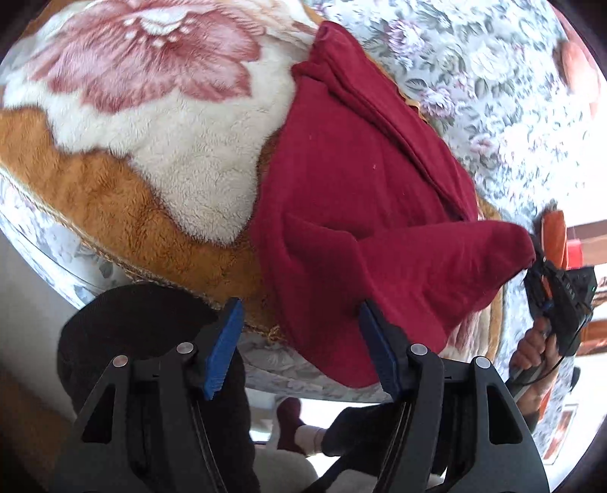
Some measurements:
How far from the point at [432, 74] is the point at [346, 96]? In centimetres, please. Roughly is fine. It comes to 30 cm.
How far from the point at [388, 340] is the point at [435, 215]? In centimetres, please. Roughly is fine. It comes to 25 cm.
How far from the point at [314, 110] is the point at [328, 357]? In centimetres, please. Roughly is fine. It comes to 19 cm.
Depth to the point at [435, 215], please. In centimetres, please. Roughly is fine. About 27 cm from the camera.
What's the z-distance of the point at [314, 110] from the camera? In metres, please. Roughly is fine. It's roughly 0.18 m from the lens.
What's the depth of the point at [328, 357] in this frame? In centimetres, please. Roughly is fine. The depth is 13 cm.
